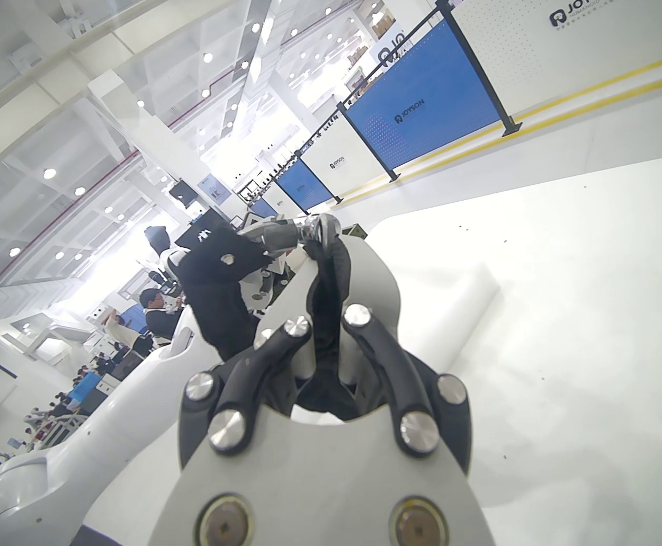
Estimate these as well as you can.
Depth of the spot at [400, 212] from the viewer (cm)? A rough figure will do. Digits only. 253
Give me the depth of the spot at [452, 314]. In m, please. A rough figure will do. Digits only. 0.28
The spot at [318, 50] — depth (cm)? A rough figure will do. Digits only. 507
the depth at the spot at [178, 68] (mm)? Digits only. 4158
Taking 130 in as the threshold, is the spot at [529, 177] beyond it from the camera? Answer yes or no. No.
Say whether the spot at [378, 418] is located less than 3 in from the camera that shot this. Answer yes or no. Yes.
